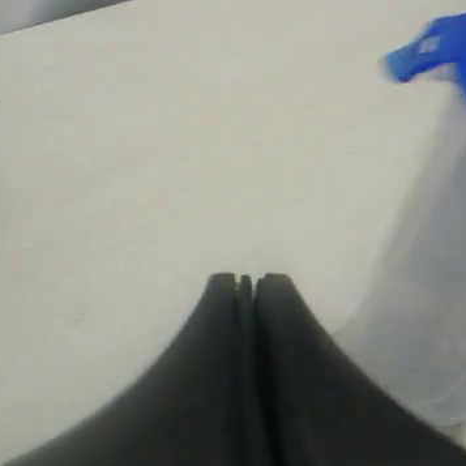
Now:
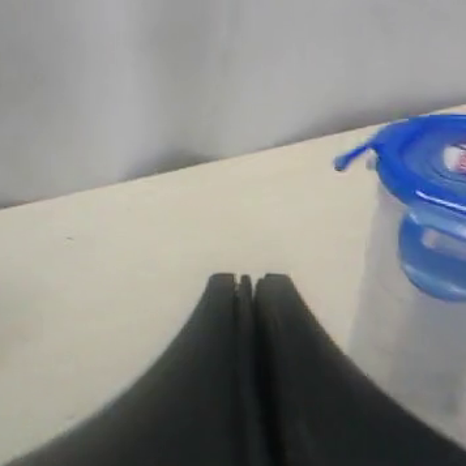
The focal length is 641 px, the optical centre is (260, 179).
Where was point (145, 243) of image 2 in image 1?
[84, 110]
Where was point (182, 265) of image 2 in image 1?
[133, 137]
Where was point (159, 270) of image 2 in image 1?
[110, 144]
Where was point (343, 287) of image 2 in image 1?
[304, 154]
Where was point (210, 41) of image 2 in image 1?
out of view
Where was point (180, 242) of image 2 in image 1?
[124, 108]
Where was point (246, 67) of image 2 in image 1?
out of view
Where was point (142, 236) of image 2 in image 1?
[79, 102]
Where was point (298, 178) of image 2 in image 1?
[232, 25]
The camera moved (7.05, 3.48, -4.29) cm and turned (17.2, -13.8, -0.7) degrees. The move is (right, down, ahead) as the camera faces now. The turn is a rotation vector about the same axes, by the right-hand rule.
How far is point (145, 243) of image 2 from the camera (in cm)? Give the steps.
In image 1: (84, 110)
Lens distortion: small
Corrected for the turn = (84, 110) rotated by (-17.2, 13.8, 0.7) degrees = (242, 303)
Shift in x = 242 − 145 = 97 px
Pixels from centre = 242 − 260 = -18 px
Depth = (focal length × move right − pixels from centre × move ahead) ÷ shift = (641 × 7.05 − (-18) × (-4.29)) ÷ 97 = (4519.05 − 77.22) ÷ 97 = 4441.83 ÷ 97 = 45.8 cm
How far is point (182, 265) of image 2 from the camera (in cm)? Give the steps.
In image 1: (133, 137)
Lens distortion: small
Corrected for the turn = (133, 137) rotated by (-17.2, 13.8, 0.7) degrees = (288, 332)
Shift in x = 288 − 182 = 106 px
Pixels from centre = 288 − 260 = 28 px
Depth = (focal length × move right − pixels from centre × move ahead) ÷ shift = (641 × 7.05 − 28 × (-4.29)) ÷ 106 = (4519.05 − (-120.12)) ÷ 106 = 4639.17 ÷ 106 = 43.8 cm
